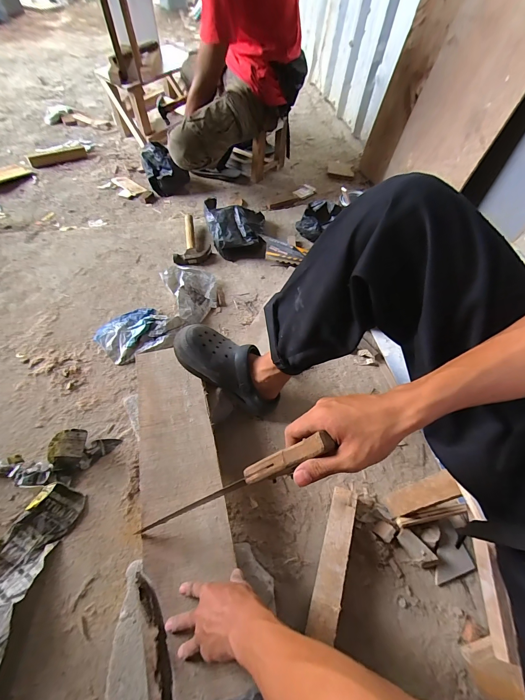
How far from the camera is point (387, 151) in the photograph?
1275mm

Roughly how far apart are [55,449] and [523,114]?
4.491ft

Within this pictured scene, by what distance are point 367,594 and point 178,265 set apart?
930 millimetres

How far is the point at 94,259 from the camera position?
0.959 m

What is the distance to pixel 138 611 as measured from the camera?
45.8 centimetres

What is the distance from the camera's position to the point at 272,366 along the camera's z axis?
59.6 centimetres

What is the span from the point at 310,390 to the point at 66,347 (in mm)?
642

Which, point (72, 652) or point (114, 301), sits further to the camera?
point (114, 301)

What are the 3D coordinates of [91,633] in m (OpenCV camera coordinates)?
(-0.286, 0.474, 0.497)

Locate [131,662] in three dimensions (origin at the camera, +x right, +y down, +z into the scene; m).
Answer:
(-0.190, 0.454, 0.432)

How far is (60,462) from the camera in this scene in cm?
60.7

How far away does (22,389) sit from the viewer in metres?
0.715

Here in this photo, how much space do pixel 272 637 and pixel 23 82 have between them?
2663mm

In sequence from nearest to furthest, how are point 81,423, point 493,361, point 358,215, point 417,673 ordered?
1. point 493,361
2. point 358,215
3. point 417,673
4. point 81,423

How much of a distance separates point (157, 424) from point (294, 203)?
41.06 inches

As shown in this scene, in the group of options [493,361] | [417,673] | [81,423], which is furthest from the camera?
[81,423]

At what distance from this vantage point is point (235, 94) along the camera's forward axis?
101.5 centimetres

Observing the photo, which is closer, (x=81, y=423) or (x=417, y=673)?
(x=417, y=673)

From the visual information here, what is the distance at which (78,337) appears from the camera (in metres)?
0.800

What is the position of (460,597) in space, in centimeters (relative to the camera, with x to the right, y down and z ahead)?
(35.8, 44.8, 53.9)

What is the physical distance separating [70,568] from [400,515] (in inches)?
24.36

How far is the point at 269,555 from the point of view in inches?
21.87

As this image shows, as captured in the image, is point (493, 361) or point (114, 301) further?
point (114, 301)
